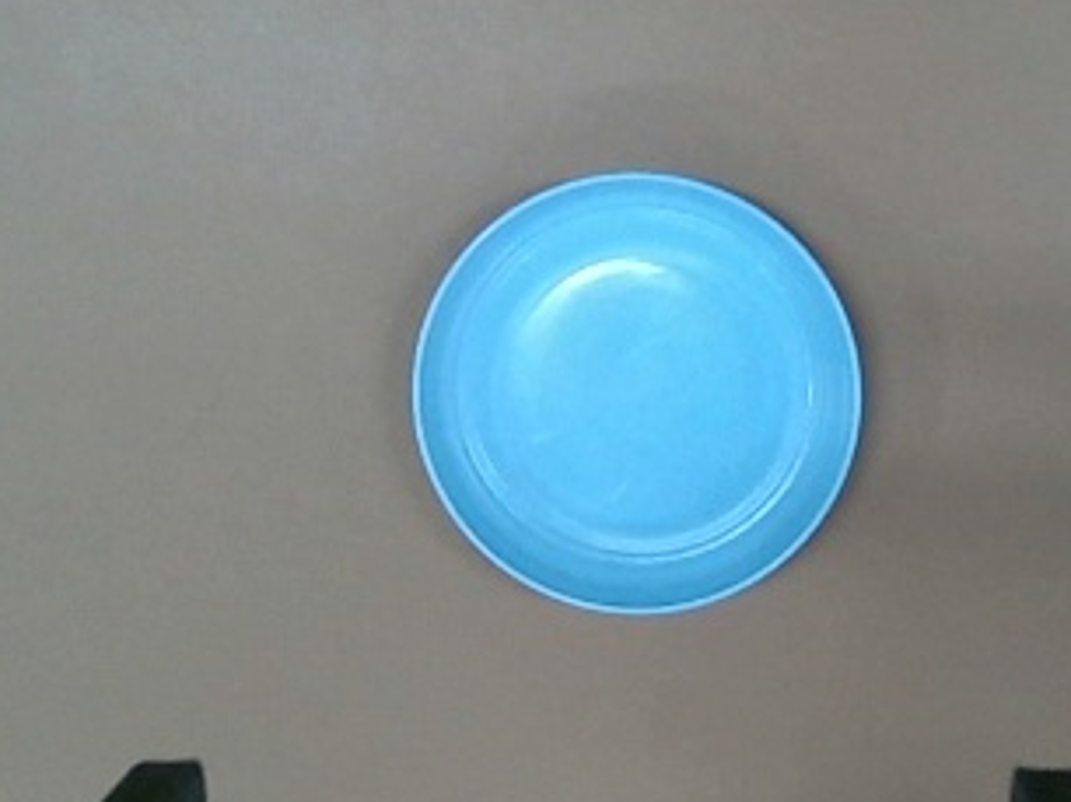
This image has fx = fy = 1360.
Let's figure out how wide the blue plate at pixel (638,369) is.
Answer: 19.9 centimetres
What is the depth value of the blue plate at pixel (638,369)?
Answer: 62.4 centimetres
